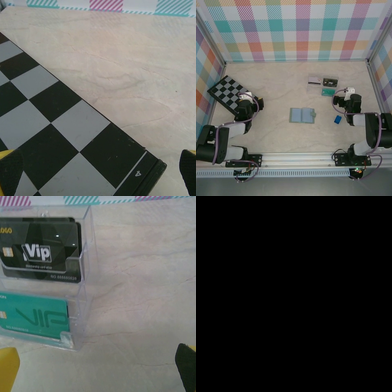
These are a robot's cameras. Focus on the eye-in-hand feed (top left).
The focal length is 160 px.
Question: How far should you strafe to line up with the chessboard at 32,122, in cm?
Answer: That's 6.4 centimetres to the left.

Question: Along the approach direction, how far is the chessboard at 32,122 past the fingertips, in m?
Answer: That'd be 0.058 metres.

